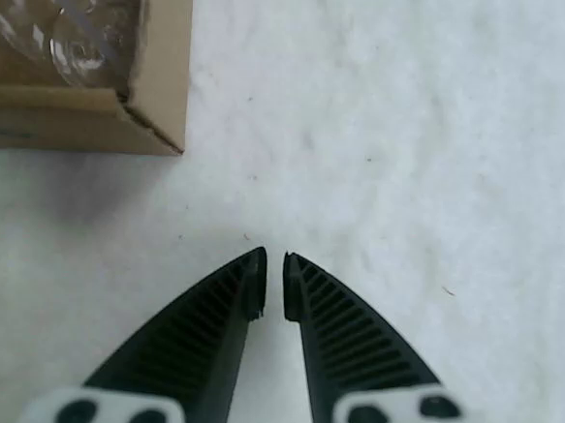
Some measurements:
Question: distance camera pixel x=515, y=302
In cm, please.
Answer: About 19.0 cm from the camera.

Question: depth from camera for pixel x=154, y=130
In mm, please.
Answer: It's about 146 mm away.

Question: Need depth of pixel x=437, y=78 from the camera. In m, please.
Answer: I'd say 0.200 m.

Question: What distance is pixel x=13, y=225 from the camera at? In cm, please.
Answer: Somewhere near 18.4 cm.

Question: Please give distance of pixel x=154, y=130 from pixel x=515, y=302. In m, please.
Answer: approx 0.166 m

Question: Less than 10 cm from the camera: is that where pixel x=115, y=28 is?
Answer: No

